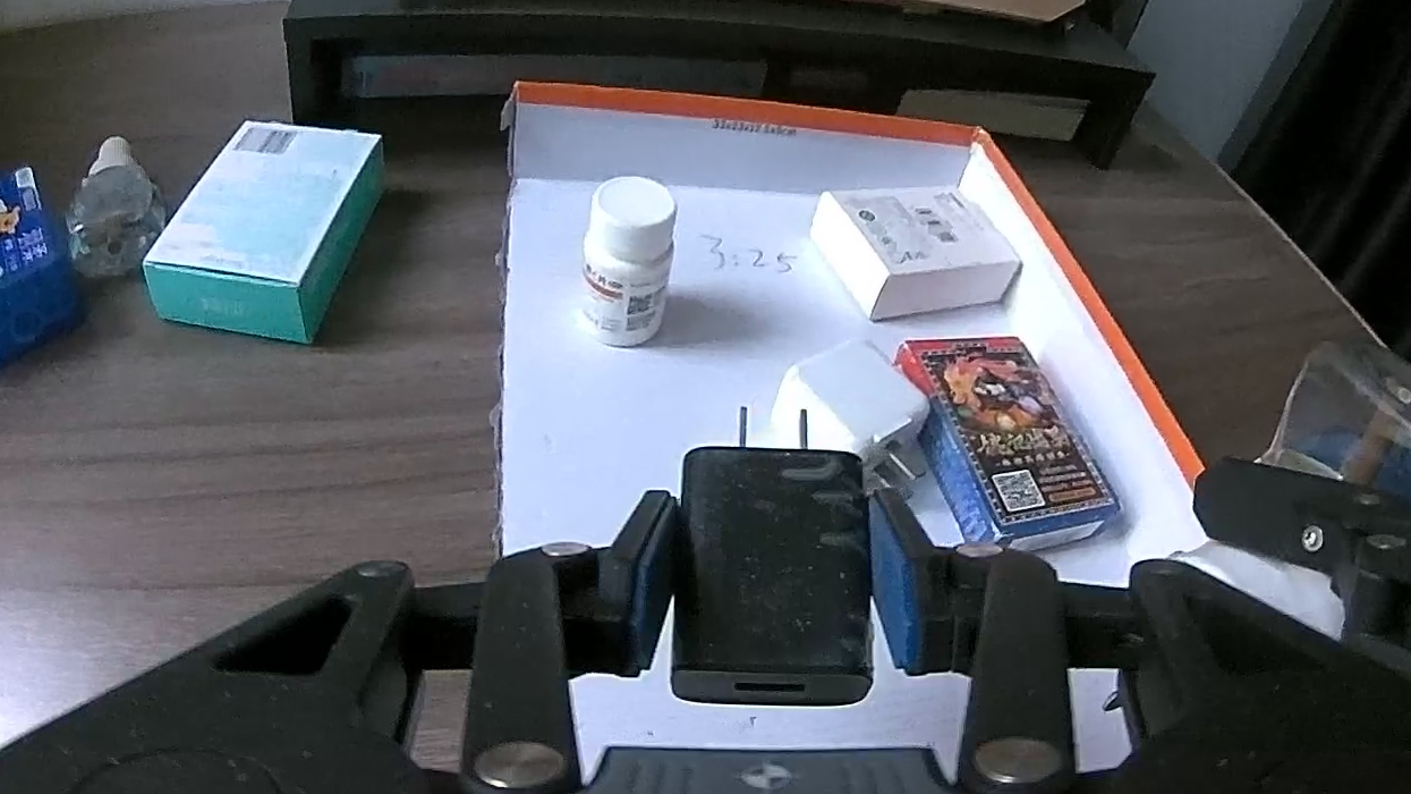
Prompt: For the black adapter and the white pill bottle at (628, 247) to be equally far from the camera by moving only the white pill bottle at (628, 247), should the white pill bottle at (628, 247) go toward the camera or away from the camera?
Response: toward the camera

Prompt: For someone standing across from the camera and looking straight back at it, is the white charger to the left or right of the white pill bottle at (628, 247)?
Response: left

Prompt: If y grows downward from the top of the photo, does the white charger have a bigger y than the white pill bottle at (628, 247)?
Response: yes

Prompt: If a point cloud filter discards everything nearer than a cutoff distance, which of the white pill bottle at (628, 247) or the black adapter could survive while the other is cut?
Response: the white pill bottle

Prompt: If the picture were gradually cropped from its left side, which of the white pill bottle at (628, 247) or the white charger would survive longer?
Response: the white charger

